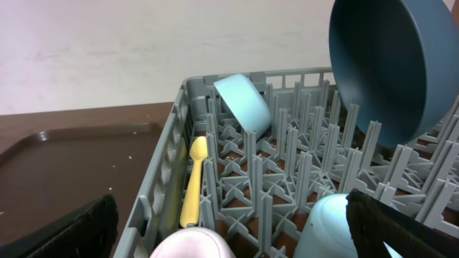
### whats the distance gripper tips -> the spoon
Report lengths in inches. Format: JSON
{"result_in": 10.9}

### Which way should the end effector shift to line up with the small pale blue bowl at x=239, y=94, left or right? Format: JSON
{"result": "right"}

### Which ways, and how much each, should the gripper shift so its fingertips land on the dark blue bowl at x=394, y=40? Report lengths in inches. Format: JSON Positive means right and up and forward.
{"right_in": 8.5, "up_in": 2.0, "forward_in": 9.7}

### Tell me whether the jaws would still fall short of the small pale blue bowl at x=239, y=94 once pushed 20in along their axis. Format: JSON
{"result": false}

